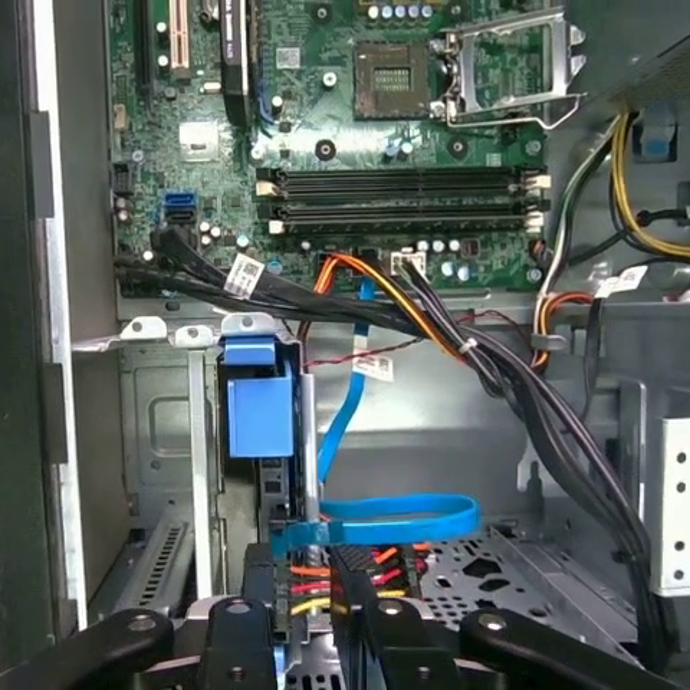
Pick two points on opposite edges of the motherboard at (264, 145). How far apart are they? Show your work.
Actual size ≈ 24.4 cm
Edge pixels: (112, 145), (544, 145)
Size in the image = 544 - 112 = 432 px
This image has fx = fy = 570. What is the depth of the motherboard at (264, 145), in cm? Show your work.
Depth = focal length · actual size / size in the image = 570 · 24.4 / 432 = 32.2 cm
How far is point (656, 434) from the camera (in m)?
0.191
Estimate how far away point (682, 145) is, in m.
0.335
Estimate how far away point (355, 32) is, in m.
0.318
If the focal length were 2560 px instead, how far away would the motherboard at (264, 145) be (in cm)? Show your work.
Depth = focal length · actual size / size in the image = 2560 · 24.4 / 432 = 144.6 cm
